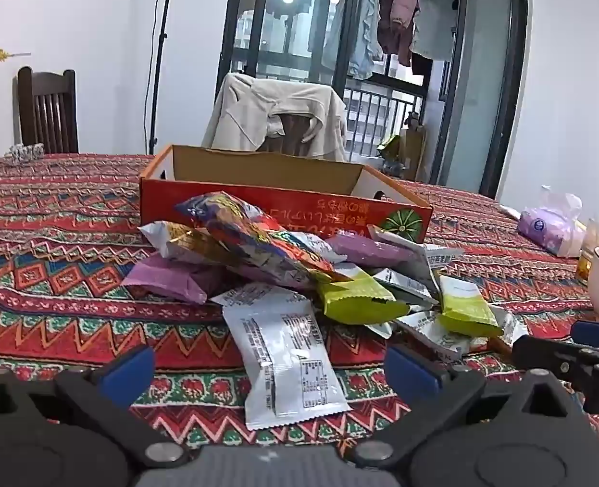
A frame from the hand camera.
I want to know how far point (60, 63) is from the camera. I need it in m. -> 0.936 metres.
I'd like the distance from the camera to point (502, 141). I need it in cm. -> 260.6 centimetres, roughly.
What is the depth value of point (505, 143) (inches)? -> 103.6 inches from the camera.
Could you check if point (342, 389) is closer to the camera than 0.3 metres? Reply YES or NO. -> YES
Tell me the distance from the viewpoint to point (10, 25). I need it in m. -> The depth is 0.554 metres.
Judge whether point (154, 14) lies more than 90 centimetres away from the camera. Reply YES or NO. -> YES
